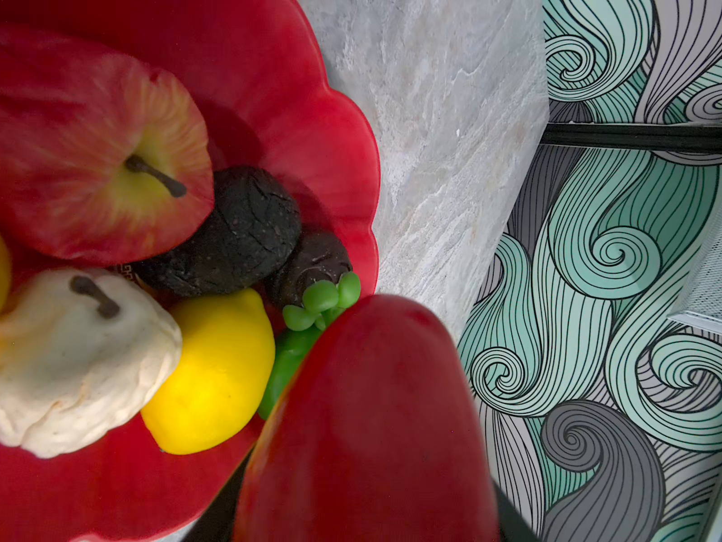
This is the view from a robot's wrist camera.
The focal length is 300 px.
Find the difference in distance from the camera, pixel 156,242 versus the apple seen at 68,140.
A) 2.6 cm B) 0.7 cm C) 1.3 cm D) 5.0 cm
A) 2.6 cm

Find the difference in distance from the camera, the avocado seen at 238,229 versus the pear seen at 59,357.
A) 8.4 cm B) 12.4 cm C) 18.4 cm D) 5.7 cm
D) 5.7 cm

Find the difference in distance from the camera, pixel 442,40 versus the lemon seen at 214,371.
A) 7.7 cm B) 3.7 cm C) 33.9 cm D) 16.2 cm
D) 16.2 cm

